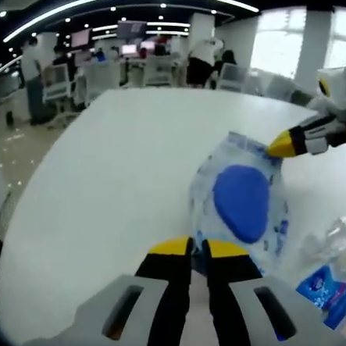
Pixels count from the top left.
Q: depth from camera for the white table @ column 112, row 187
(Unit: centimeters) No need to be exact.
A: 25cm
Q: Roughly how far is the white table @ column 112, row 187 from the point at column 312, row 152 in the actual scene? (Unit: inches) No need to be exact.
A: 12in
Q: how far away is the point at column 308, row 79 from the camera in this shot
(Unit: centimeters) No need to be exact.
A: 184cm
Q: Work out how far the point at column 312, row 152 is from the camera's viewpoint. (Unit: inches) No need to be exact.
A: 7in
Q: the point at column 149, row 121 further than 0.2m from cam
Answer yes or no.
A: Yes
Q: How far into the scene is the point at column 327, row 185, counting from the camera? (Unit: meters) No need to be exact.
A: 0.26m
